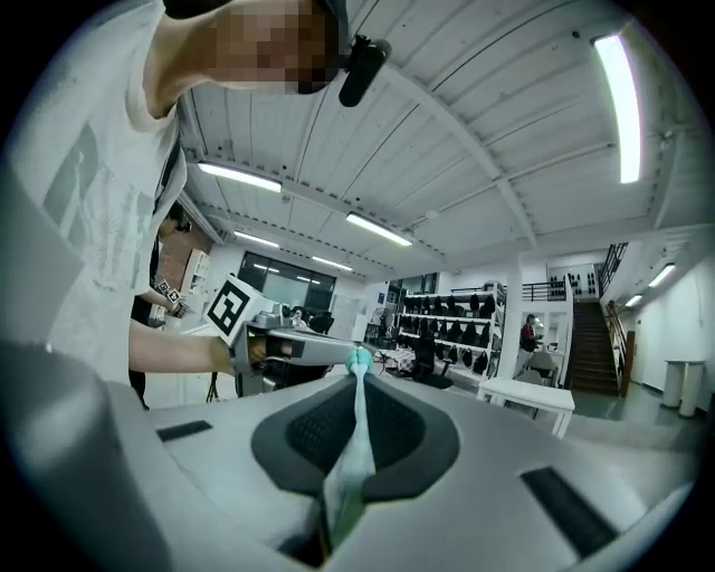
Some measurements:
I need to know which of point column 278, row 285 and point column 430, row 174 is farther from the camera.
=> Point column 278, row 285.
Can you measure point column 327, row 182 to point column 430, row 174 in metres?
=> 1.43 m.
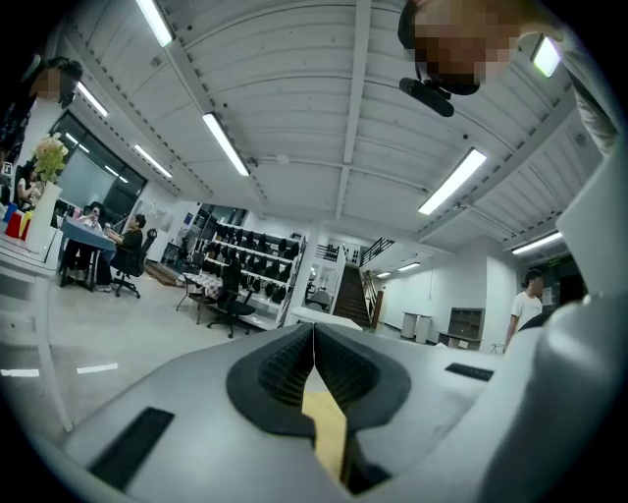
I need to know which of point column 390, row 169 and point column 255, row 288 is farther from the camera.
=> Point column 255, row 288.
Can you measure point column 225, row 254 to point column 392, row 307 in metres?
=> 5.72 m.
